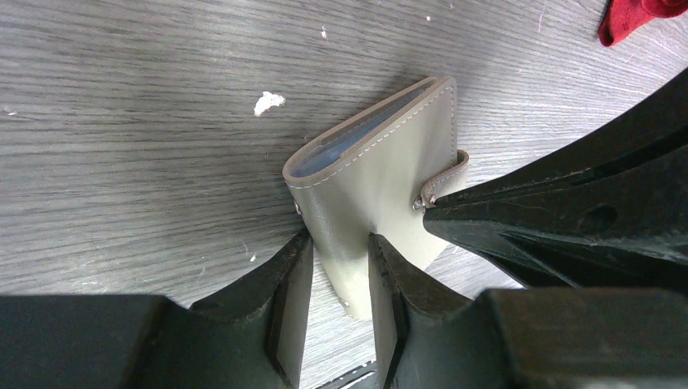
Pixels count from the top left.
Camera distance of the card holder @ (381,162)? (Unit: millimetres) Approx. 127mm
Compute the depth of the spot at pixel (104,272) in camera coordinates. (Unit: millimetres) Approx. 106mm
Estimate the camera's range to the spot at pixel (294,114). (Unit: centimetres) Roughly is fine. Approx. 12cm
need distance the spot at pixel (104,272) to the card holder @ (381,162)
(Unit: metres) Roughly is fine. Approx. 0.10m
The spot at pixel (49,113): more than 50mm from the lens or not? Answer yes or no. Yes
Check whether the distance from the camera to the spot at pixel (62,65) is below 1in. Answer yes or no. No
